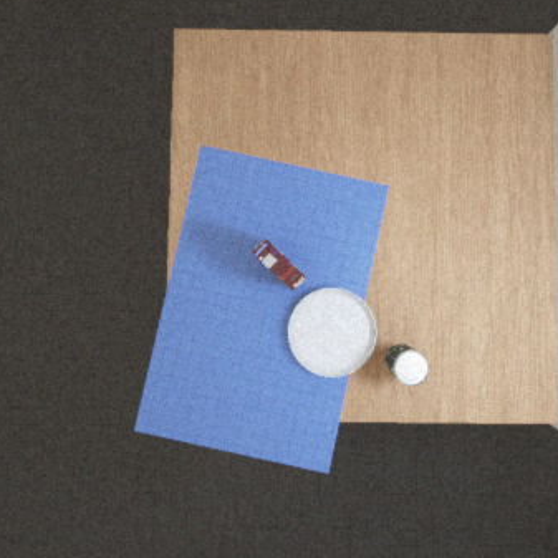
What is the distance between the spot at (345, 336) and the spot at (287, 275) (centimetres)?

22 centimetres

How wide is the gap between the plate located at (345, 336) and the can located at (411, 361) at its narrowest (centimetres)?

3 centimetres

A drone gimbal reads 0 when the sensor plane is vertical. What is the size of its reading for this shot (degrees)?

87 deg

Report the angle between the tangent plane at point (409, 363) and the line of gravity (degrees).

89 deg

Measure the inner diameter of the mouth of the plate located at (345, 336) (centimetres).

18 centimetres

